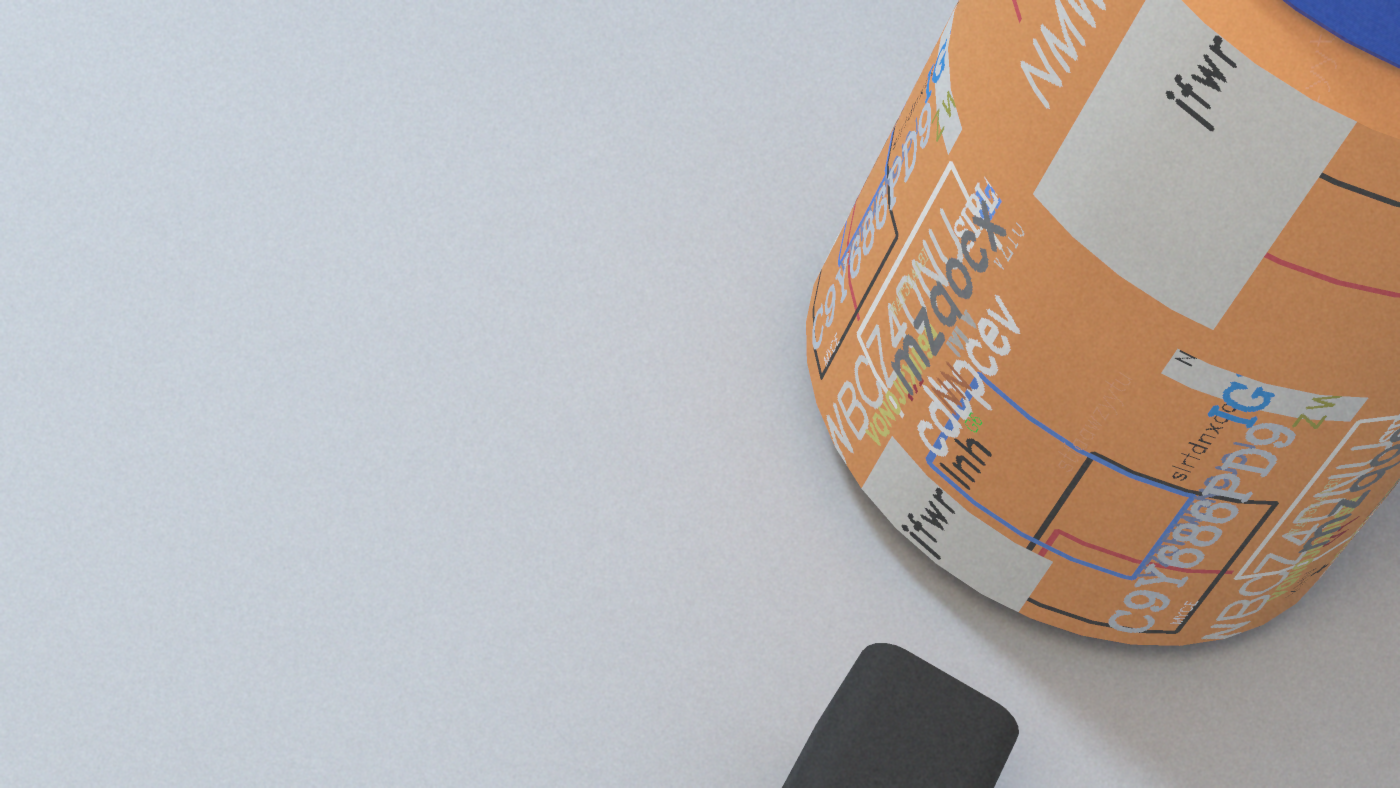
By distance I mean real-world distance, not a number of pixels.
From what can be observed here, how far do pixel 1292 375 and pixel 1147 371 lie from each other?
0.059 feet

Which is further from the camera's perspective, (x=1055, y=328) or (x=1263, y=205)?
(x=1055, y=328)

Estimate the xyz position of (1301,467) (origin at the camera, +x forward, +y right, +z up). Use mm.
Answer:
(373, 78, -9)

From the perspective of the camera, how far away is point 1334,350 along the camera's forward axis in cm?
35.4

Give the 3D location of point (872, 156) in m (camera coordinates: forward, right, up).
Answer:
(0.457, 0.027, 0.038)

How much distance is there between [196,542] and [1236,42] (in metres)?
0.147

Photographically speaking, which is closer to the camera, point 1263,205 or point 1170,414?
point 1263,205

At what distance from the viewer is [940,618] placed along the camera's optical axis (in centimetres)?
40.4

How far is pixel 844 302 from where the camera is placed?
405mm

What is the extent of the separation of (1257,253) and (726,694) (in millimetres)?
94

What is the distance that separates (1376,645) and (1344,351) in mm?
86

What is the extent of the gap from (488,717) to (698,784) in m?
0.029

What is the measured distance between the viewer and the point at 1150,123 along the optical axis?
340 mm

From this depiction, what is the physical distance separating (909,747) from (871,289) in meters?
0.071

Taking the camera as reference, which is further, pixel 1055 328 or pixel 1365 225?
pixel 1055 328

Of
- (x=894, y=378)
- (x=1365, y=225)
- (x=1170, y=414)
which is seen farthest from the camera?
(x=894, y=378)

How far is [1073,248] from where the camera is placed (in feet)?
1.172

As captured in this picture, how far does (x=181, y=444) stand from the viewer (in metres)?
0.384

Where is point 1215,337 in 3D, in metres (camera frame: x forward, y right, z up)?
(0.354, 0.063, 0.007)

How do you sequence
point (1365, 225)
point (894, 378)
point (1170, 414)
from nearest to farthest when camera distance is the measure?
point (1365, 225)
point (1170, 414)
point (894, 378)

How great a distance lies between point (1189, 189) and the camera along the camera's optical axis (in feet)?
1.120

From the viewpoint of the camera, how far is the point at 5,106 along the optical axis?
1.346ft

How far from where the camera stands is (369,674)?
1.216 ft
